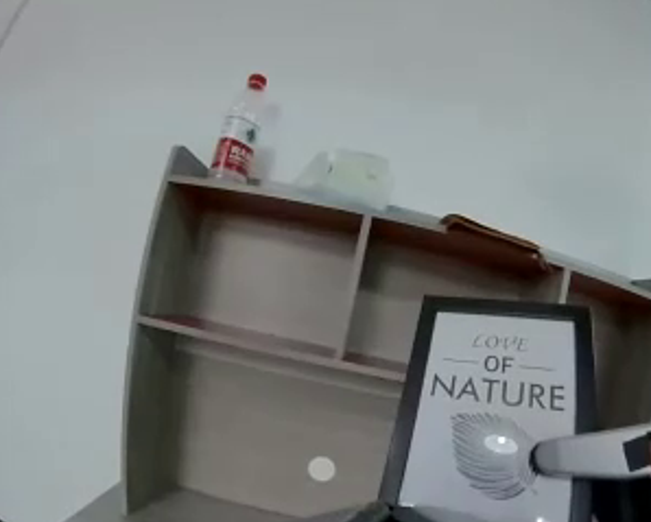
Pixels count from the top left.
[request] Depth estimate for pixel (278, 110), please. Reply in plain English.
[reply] 26.0 inches or so.
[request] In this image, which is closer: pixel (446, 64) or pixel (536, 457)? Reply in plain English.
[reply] That would be pixel (536, 457).
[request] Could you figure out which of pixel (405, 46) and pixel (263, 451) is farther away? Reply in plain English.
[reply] Pixel (405, 46), I'd say.
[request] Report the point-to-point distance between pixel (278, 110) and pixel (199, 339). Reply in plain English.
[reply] roughly 18.2 inches
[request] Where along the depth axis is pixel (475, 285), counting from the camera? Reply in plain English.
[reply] Depth: 22.0 inches.
